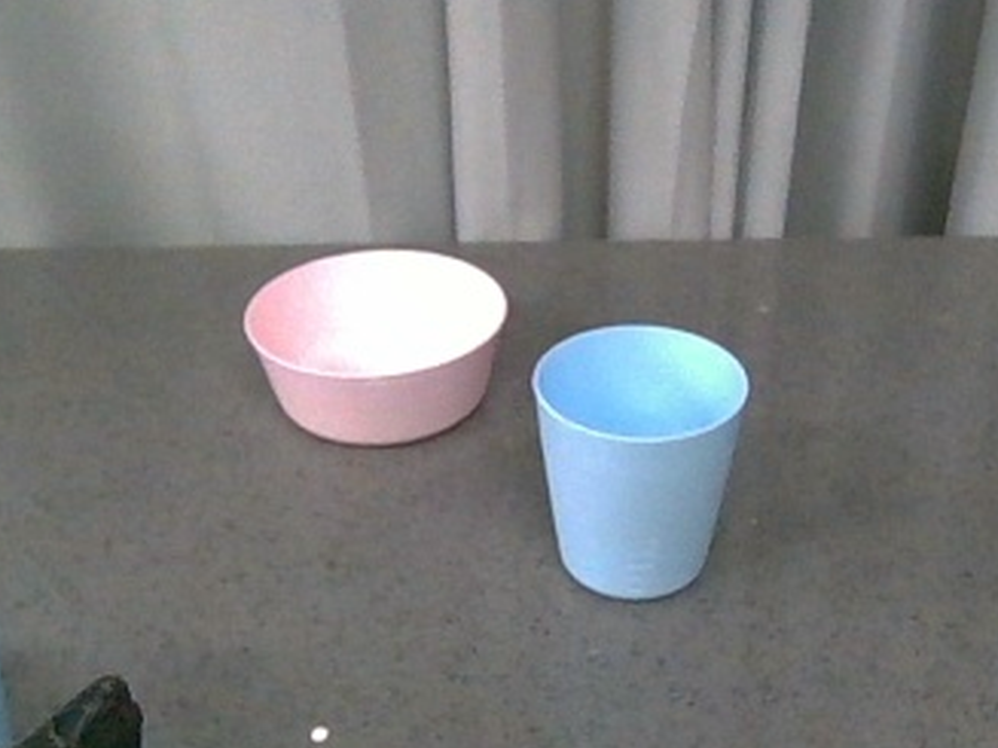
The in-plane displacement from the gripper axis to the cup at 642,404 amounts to 3.1 centimeters to the right and 15.8 centimeters down.
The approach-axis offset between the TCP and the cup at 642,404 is 34.0 centimeters.
